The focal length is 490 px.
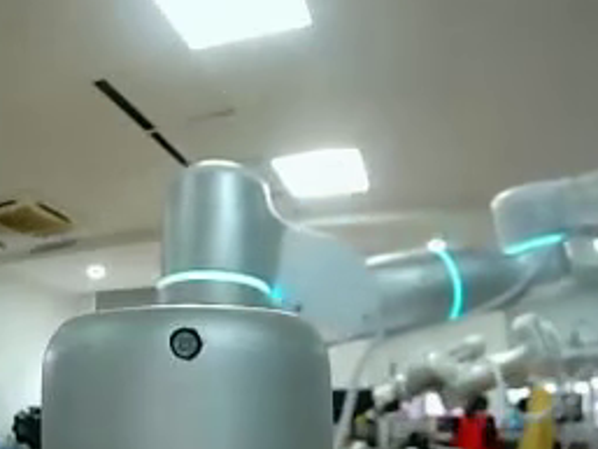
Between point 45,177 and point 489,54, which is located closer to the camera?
point 489,54

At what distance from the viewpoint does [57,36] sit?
2.133 m

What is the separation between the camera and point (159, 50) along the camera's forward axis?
236.3 centimetres

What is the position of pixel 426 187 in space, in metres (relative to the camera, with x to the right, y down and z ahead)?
(1.010, -0.319, 3.814)

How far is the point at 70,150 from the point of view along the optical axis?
10.195 ft

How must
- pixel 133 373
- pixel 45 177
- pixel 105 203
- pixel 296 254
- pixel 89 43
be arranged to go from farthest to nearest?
pixel 105 203 > pixel 45 177 > pixel 89 43 > pixel 296 254 > pixel 133 373

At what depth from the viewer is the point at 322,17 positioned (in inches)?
88.22

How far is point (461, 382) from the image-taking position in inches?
59.20

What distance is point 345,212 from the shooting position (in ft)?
13.847

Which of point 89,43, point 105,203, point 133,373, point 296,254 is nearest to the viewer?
point 133,373

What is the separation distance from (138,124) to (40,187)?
126.8cm

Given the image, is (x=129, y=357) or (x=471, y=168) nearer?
(x=129, y=357)

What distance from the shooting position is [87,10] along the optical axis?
202.8cm

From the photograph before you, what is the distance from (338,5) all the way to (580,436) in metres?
3.609

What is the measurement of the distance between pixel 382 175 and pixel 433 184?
448 millimetres

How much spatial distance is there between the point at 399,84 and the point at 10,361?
186.02 inches

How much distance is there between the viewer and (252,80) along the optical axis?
2664 mm

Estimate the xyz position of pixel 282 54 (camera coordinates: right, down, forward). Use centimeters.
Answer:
(-5.3, -89.3, 248.3)

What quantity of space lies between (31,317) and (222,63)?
4.097 meters

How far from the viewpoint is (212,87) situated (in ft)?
8.838

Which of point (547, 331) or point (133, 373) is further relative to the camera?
point (547, 331)

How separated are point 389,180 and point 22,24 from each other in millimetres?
2725

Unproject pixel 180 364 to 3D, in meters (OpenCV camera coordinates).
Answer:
(-0.017, 0.020, 0.068)
